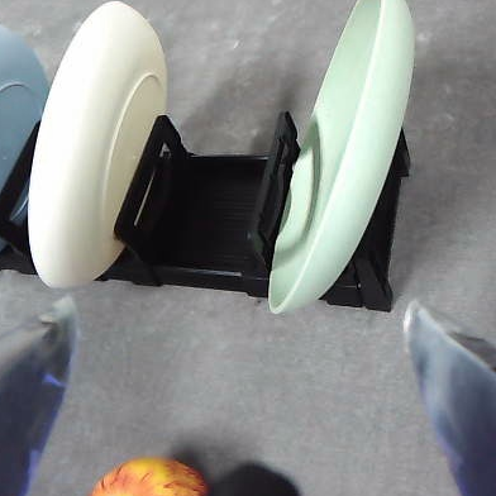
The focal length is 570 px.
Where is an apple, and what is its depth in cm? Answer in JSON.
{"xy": [146, 486], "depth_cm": 30.2}
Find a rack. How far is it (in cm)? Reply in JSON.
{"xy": [209, 217], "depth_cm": 46.2}
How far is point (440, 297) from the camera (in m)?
0.365
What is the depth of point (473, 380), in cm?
10.3
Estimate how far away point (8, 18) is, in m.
0.758
